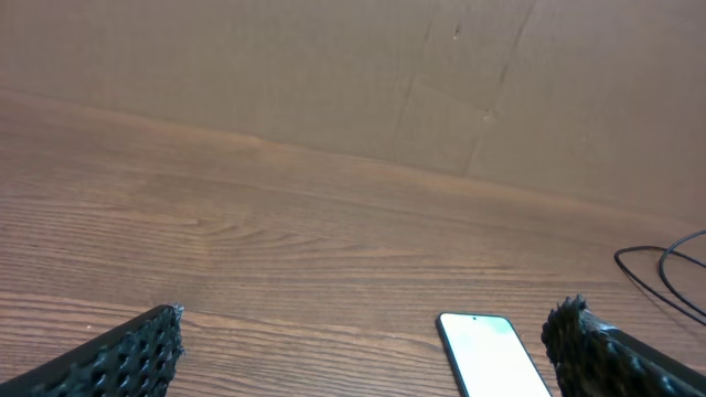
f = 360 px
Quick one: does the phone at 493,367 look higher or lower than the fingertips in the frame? In the frame, the phone at 493,367 appears lower than the fingertips.
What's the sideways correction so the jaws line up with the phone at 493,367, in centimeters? I'd say 11.8 cm to the right.
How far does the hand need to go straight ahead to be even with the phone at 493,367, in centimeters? 13.5 cm from the fingertips.
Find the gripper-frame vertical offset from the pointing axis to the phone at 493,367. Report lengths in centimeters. Estimate: 18.6 cm down.
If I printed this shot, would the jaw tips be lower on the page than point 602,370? No.
